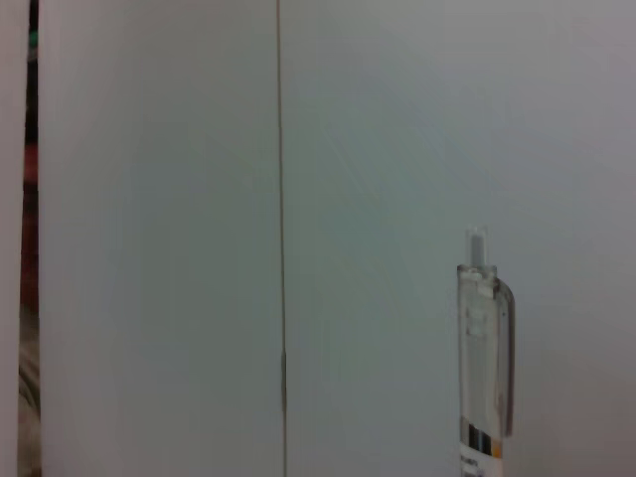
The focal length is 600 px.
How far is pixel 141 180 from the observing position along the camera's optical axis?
602 millimetres

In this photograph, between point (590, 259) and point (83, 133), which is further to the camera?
point (83, 133)

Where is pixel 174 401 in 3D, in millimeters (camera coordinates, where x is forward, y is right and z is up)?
(563, -140, -151)

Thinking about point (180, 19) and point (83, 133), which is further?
point (83, 133)

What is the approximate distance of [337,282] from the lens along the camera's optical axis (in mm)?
448

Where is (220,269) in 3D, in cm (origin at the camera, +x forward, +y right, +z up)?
(52.9, -9.2, -2.6)

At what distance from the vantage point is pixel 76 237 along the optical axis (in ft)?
2.232

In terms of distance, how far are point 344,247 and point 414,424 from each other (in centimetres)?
13.3

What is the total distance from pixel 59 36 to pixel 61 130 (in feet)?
0.351

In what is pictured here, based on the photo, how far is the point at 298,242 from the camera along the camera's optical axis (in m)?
0.473

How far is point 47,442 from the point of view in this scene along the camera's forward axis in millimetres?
710

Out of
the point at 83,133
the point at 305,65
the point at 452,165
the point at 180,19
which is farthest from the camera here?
the point at 83,133

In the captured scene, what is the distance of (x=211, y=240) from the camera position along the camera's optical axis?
1.764ft

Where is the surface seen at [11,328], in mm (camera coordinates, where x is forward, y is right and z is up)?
(717, -370, -105)

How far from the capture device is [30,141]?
726 mm

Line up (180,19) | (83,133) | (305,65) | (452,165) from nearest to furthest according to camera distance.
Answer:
(452,165)
(305,65)
(180,19)
(83,133)

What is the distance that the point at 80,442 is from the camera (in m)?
0.664

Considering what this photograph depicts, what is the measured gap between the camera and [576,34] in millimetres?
350

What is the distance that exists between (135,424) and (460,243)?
1.281 feet

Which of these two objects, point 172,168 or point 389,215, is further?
point 172,168

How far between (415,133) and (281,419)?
24.4 cm

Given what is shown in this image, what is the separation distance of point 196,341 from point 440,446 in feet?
0.817

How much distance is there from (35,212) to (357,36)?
0.482 meters
